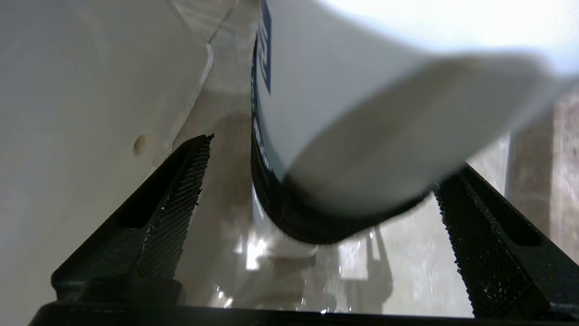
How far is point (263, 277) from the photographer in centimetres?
24.5

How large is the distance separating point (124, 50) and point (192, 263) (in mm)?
169

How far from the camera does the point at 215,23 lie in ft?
1.103

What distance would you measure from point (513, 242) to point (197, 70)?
0.972 feet

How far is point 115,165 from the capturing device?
0.219 m

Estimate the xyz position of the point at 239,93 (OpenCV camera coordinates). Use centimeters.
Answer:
(-5.4, -7.3, 30.6)

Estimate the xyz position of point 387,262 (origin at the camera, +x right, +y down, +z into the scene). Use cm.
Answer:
(8.7, 8.9, 26.1)

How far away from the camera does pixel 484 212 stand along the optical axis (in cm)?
8.3

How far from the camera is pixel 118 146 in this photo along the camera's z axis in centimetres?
21.6

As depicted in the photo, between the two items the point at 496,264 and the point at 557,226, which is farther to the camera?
the point at 557,226

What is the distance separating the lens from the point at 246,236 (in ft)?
0.840

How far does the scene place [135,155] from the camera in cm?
23.8

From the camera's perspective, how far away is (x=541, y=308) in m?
0.062

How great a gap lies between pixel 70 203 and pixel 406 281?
0.877 ft

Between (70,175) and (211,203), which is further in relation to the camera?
(211,203)

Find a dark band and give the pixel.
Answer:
(320,225)

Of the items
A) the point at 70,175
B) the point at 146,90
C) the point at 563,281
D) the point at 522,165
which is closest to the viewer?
the point at 563,281

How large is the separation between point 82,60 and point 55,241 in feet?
0.380
